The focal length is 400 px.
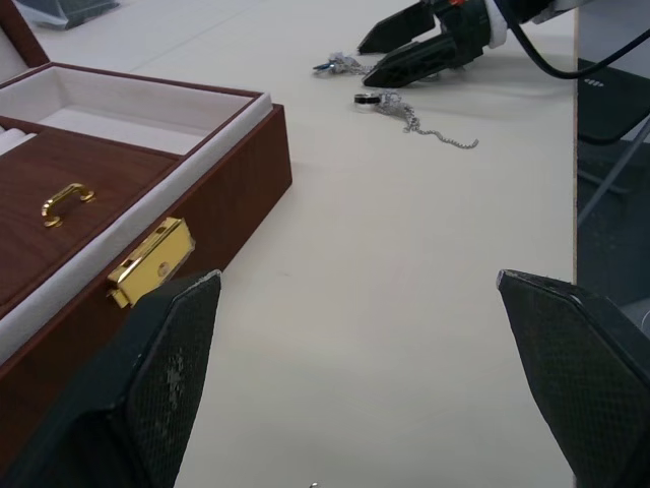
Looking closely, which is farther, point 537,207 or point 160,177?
point 537,207

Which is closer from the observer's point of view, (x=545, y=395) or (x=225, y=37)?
(x=545, y=395)

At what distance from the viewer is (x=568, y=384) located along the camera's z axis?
0.238ft

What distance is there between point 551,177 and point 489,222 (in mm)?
59

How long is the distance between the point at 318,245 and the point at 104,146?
105 millimetres

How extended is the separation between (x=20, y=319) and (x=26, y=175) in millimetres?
73

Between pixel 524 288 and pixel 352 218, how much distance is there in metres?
0.135

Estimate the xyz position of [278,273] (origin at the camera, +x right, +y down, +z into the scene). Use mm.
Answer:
(-22, 15, 191)

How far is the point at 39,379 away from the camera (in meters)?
0.114

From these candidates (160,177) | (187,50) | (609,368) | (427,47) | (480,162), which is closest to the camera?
(609,368)

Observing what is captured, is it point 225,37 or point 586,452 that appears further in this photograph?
point 225,37

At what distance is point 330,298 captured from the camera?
179 mm

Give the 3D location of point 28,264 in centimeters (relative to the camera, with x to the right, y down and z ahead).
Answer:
(-9.0, 0.7, 12.0)

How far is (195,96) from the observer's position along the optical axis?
215 mm

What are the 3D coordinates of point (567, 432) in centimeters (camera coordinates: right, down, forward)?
(4.5, 3.5, 7.4)

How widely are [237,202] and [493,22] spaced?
24.2cm

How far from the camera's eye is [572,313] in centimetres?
7.1

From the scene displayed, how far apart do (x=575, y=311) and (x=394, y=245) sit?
0.131 metres

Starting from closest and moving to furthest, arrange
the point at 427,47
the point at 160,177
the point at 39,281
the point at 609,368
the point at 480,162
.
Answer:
the point at 609,368 < the point at 39,281 < the point at 160,177 < the point at 480,162 < the point at 427,47

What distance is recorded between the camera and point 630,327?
65mm

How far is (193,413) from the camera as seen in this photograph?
3.10 inches

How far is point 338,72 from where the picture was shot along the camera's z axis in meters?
0.359

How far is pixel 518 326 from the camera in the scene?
3.54 inches
